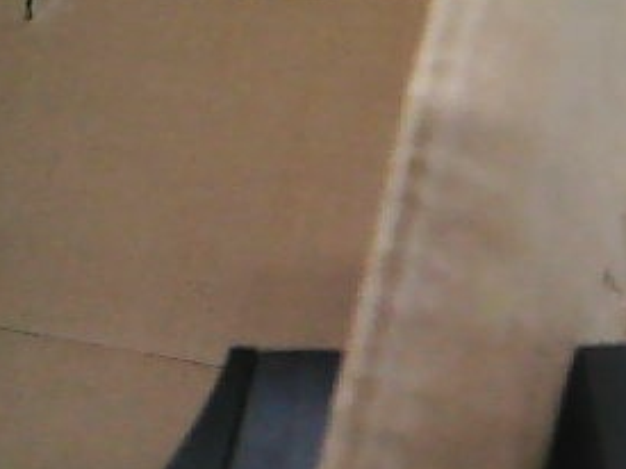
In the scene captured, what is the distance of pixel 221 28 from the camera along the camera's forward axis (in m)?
0.39

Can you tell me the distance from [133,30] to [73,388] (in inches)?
4.85

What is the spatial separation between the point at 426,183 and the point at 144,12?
34.2 centimetres

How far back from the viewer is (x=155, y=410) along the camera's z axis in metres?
0.36

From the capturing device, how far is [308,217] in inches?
14.23

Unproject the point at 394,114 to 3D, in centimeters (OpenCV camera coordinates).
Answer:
(2.6, -3.8, 36.1)

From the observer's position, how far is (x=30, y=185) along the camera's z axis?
1.322ft

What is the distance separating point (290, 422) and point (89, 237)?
0.30 metres

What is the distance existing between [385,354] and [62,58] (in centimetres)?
35.6

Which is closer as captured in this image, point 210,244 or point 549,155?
point 549,155

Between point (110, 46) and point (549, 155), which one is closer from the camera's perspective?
point (549, 155)

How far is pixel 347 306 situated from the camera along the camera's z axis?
34.8 centimetres

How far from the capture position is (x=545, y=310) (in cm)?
9.5

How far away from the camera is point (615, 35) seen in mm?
114

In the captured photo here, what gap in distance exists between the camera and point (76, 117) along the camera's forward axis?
15.92 inches

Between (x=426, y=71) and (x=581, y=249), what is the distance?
33 millimetres

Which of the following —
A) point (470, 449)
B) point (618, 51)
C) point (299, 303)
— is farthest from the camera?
point (299, 303)

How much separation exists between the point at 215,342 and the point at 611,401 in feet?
0.89

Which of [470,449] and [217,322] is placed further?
[217,322]

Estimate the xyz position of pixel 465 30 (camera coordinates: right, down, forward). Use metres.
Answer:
(0.011, -0.015, 0.083)

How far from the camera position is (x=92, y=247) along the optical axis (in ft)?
1.27

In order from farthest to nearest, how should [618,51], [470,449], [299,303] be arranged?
1. [299,303]
2. [618,51]
3. [470,449]

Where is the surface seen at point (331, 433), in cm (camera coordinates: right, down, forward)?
(0.1, 1.4, 8.1)
